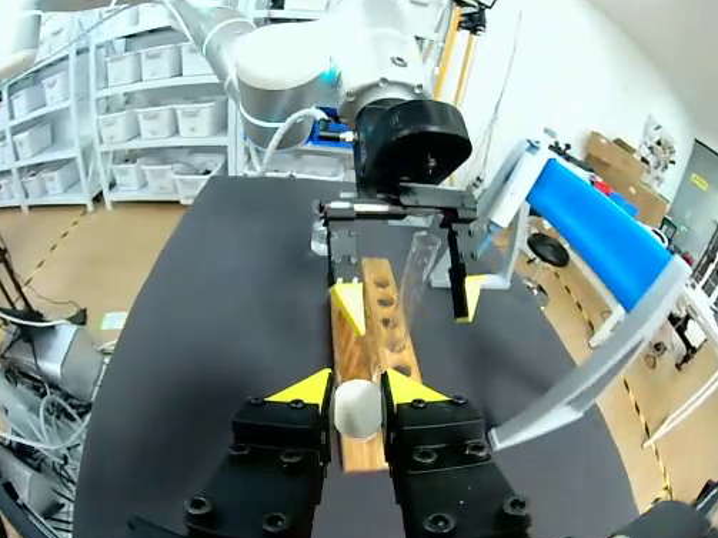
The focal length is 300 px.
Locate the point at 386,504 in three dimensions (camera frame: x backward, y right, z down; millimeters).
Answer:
(-228, 26, 231)

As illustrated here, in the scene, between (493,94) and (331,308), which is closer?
(331,308)

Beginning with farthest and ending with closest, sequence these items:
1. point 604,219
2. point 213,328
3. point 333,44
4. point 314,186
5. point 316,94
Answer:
point 314,186
point 213,328
point 316,94
point 333,44
point 604,219

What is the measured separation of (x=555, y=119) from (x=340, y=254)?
317.3cm

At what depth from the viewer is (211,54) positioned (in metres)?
0.33

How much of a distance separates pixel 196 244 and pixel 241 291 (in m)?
0.16

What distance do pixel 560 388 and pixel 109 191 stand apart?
2.76 m

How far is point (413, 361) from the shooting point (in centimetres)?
27.3

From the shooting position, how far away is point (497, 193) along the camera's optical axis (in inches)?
15.60

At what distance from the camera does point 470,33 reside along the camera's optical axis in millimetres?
1435

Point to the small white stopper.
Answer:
(357, 408)

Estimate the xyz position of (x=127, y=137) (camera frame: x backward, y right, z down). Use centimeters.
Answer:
(-151.3, -164.3, -91.9)

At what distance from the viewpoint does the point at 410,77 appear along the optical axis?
0.23m

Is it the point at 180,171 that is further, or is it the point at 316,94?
the point at 180,171

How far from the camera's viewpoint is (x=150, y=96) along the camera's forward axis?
1700 millimetres

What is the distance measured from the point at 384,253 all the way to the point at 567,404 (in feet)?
1.33

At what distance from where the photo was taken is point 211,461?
9.08 inches

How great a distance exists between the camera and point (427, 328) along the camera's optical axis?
1.386ft
